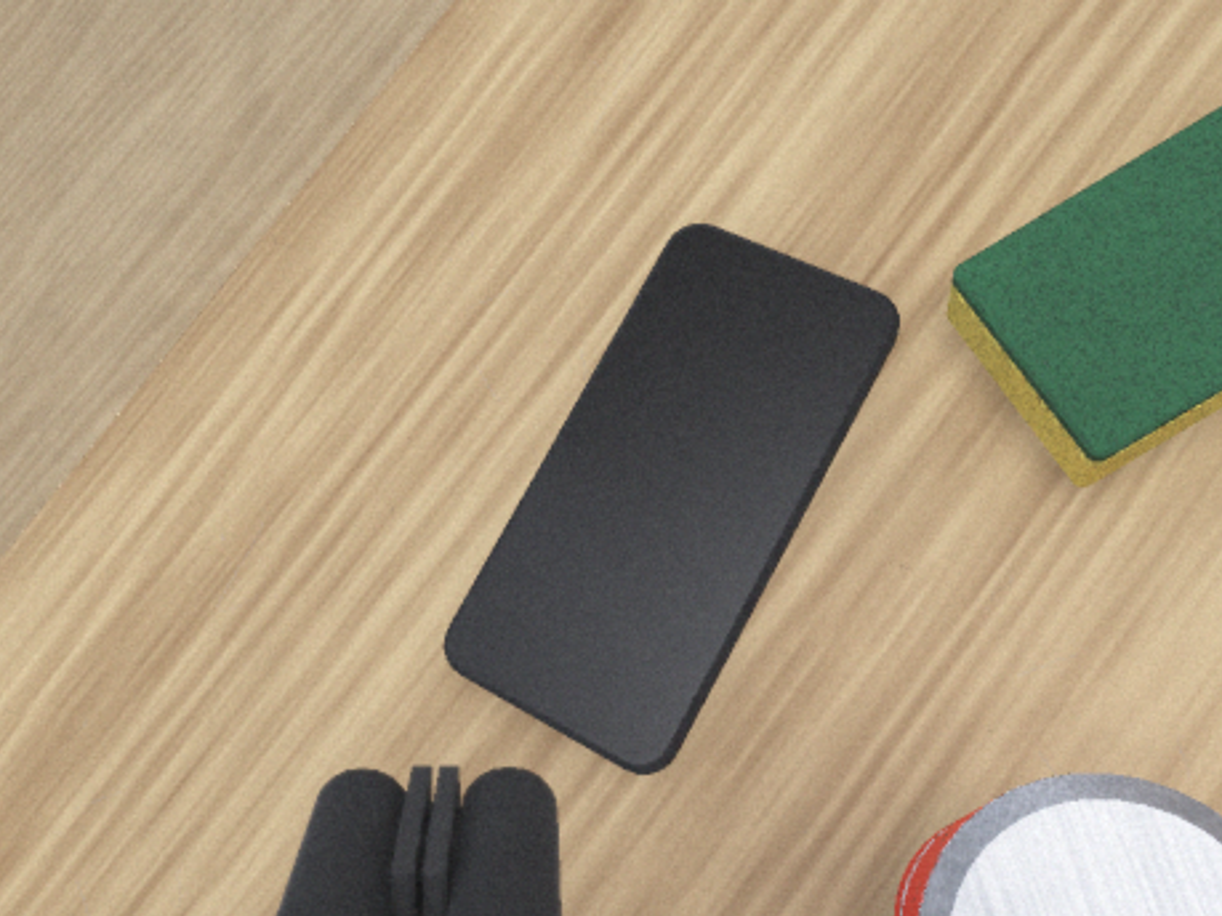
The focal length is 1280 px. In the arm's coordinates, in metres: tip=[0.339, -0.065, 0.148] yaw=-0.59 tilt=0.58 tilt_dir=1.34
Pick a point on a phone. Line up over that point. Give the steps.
Phone: pixel (672, 493)
Going straight down, the gripper lands at: (674, 854)
Offset right in the picture ≈ 0.005 m
Offset up in the picture ≈ 0.092 m
Picture right, in the arm's axes = (cos(yaw), sin(yaw)) = (cos(-0.59), sin(-0.59)) = (0.831, -0.556)
Picture up, in the arm's axes = (-sin(yaw), cos(yaw)) = (0.556, 0.831)
Move = offset right × picture right + offset up × picture up = 0.005 × (0.831, -0.556) + 0.092 × (0.556, 0.831) = (0.055, 0.074) m
New position = tip + move = (0.339, -0.065) + (0.055, 0.074) = (0.394, 0.009) m
Length of the move = √(0.055² + 0.074²) = 0.092 m
Lined up before the move (within 0.02 m)? 0.092 ≥ 0.02, so no
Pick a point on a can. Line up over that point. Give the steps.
Can: pixel (1095, 880)
Going straight down, the gripper lands at: (674, 854)
Offset right in the picture ≈ 0.077 m
Offset up in the picture ≈ -0.006 m
Picture right, in the arm's axes = (cos(yaw), sin(yaw)) = (cos(-0.59), sin(-0.59)) = (0.831, -0.556)
Picture up, in the arm's axes = (-sin(yaw), cos(yaw)) = (0.556, 0.831)
Move = offset right × picture right + offset up × picture up = 0.077 × (0.831, -0.556) + (-0.006) × (0.556, 0.831) = (0.061, -0.048) m
New position = tip + move = (0.339, -0.065) + (0.061, -0.048) = (0.400, -0.113) m
Length of the move = √(0.061² + (-0.048)²) = 0.078 m
Lined up before the move (within 0.02 m)? 0.078 ≥ 0.02, so no
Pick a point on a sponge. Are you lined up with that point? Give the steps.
Sponge: pixel (1180, 280)
Going straight down, the gripper lands at: (674, 854)
Offset right in the picture ≈ 0.131 m
Offset up in the picture ≈ 0.130 m
Picture right, in the arm's axes = (cos(yaw), sin(yaw)) = (cos(-0.59), sin(-0.59)) = (0.831, -0.556)
Picture up, in the arm's axes = (-sin(yaw), cos(yaw)) = (0.556, 0.831)
Move = offset right × picture right + offset up × picture up = 0.131 × (0.831, -0.556) + 0.130 × (0.556, 0.831) = (0.181, 0.035) m
New position = tip + move = (0.339, -0.065) + (0.181, 0.035) = (0.520, -0.030) m
Length of the move = √(0.181² + 0.035²) = 0.184 m
Lined up (within 0.02 m)? 0.184 ≥ 0.02, so no
